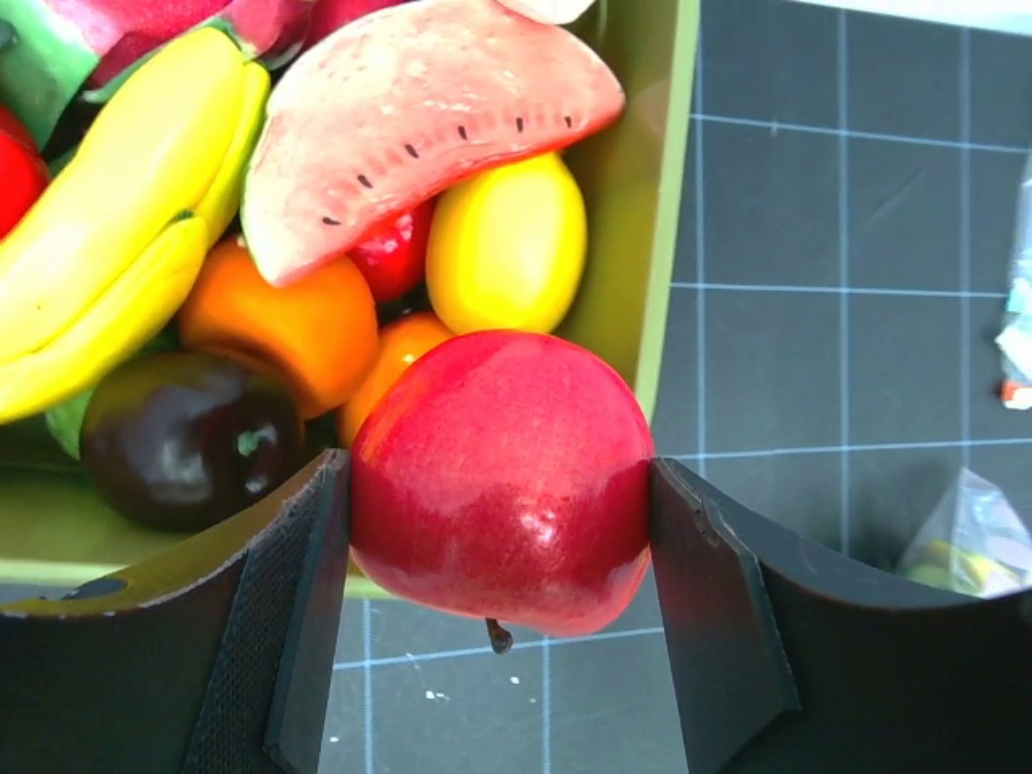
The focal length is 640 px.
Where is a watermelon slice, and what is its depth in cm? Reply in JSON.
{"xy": [421, 113], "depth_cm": 21.7}
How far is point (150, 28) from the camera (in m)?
0.184
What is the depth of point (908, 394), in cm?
43.9
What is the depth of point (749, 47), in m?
0.406
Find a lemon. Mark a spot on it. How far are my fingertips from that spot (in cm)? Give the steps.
Where the fingertips would meet: at (503, 468), depth ≈ 14.9 cm
Lemon: at (507, 244), depth ≈ 24.2 cm
Ahead = object depth - fingertip depth = 24.2 - 14.9 = 9.3 cm
Right of the fingertips ≈ -0.1 cm
Down from the fingertips ≈ -7.4 cm
Total distance = √(ahead² + right² + down²) = √(9.3² + (-0.1)² + (-7.4)²) = 11.9 cm
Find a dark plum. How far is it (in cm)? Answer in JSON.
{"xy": [184, 436], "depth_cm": 18.9}
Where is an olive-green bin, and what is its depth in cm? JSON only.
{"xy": [645, 194], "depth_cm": 22.1}
